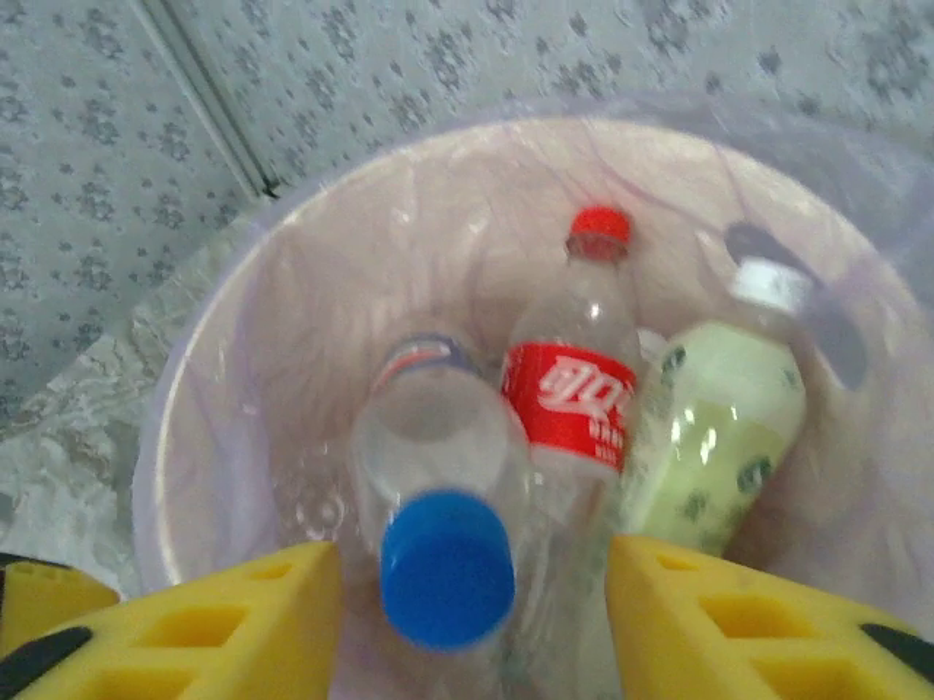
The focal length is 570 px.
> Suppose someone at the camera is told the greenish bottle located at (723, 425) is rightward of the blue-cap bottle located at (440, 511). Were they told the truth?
Yes.
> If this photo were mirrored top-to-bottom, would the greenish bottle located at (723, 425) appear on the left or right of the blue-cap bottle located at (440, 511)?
Right.
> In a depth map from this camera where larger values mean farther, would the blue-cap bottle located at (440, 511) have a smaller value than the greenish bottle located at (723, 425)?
Yes.
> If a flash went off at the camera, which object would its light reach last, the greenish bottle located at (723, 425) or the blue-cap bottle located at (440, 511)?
The greenish bottle.
